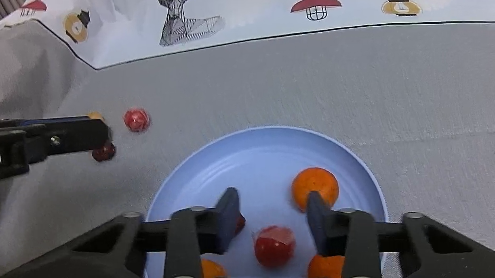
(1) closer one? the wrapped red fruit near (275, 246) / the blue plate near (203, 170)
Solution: the wrapped red fruit
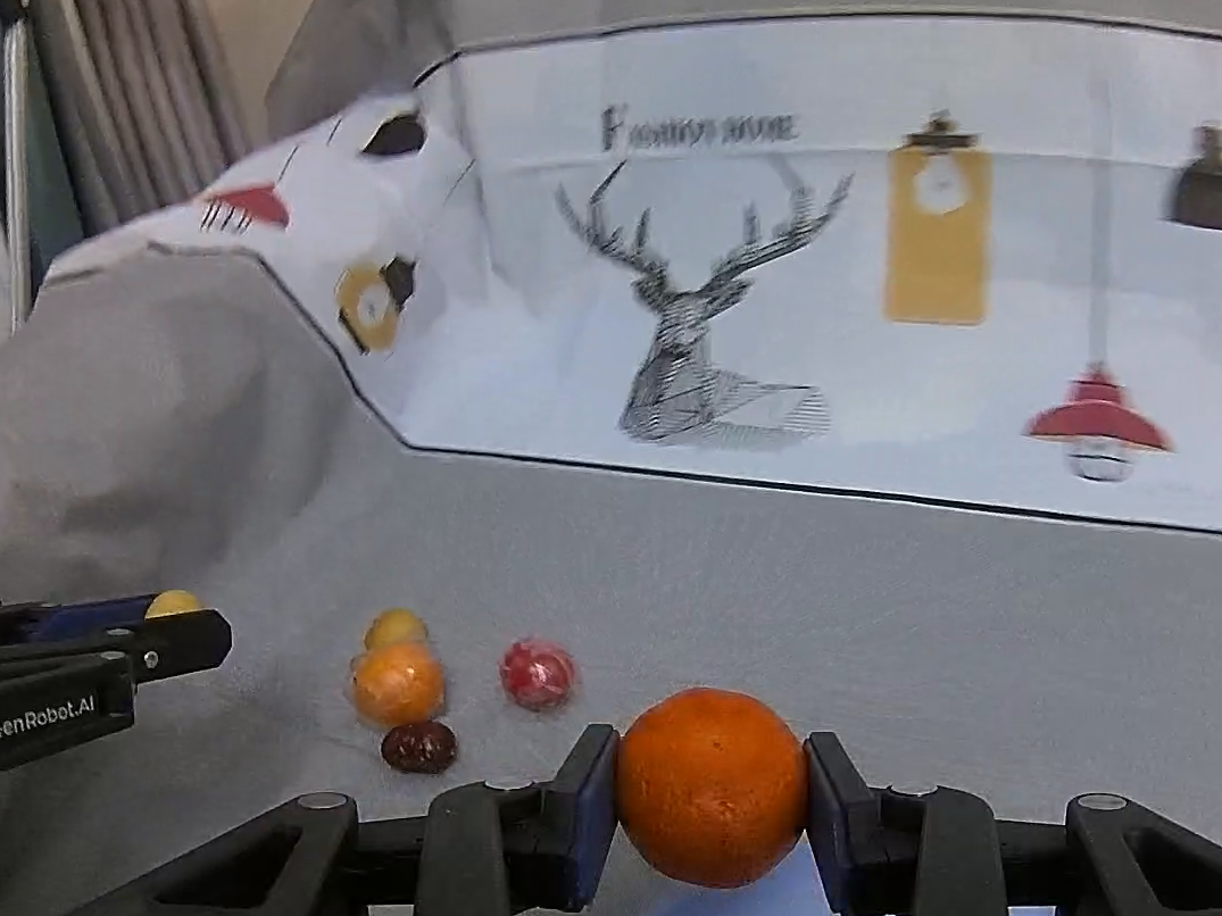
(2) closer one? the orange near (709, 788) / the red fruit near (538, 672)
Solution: the orange
